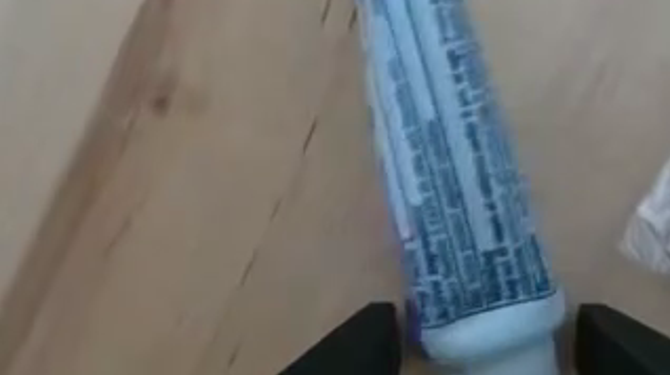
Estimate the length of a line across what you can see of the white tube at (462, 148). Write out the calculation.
Physical size ≈ 1.9 cm
Edges: (381, 176), (507, 134)
Size in pixels = √((507 - 381)² + (176 - 134)²) = 133 px
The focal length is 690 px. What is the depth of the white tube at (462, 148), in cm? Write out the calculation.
Depth = focal length · physical size / size in pixels = 690 · 1.9 / 133 = 9.9 cm
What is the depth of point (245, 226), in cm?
11.2
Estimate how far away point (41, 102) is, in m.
0.111
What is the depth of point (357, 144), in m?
0.112
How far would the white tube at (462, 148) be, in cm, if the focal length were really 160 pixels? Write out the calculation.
Depth = focal length · physical size / size in pixels = 160 · 1.9 / 133 = 2.3 cm
